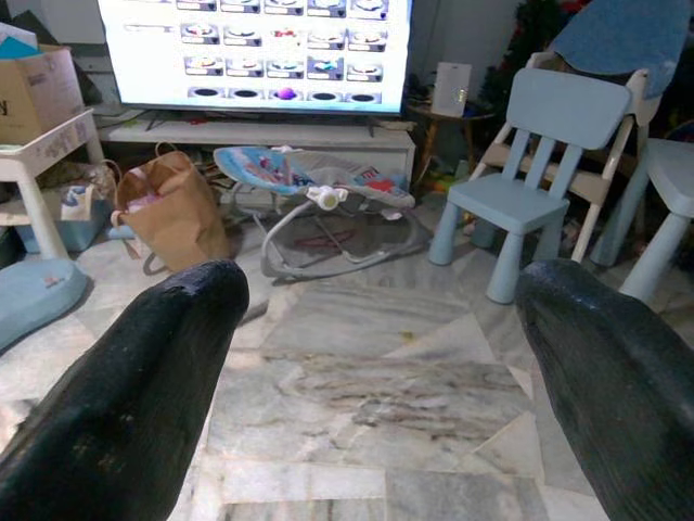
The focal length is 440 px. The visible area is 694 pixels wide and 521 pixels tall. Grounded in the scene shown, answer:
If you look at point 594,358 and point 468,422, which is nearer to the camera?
point 594,358

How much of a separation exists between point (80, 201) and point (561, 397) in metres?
1.640

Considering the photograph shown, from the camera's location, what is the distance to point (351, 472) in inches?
35.35

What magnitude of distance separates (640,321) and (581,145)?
59.26 inches

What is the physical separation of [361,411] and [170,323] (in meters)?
1.017

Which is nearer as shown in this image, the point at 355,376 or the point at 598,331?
the point at 598,331

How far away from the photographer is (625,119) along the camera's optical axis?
1.340 metres

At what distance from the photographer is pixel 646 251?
1.158 metres

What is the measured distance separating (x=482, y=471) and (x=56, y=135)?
60.39 inches

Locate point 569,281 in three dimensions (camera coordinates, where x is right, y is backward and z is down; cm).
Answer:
(4.3, -8.4, 0.5)

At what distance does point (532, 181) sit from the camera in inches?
57.57

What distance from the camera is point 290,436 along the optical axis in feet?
3.144

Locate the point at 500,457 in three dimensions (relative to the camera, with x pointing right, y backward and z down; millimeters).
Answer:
(334, -939, 434)

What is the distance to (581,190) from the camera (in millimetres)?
1406

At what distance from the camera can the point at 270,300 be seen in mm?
1347

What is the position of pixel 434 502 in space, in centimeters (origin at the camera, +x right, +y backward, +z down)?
(17.5, -85.7, 48.3)

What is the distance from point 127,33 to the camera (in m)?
1.652

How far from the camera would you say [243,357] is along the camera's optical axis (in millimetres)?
1144

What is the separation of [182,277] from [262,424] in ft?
3.229

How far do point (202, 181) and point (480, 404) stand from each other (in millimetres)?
1007

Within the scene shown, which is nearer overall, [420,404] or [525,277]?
[525,277]

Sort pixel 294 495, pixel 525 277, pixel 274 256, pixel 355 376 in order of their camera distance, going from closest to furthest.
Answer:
pixel 525 277
pixel 294 495
pixel 355 376
pixel 274 256

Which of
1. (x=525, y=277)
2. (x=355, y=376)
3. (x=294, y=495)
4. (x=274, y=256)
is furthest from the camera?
(x=274, y=256)
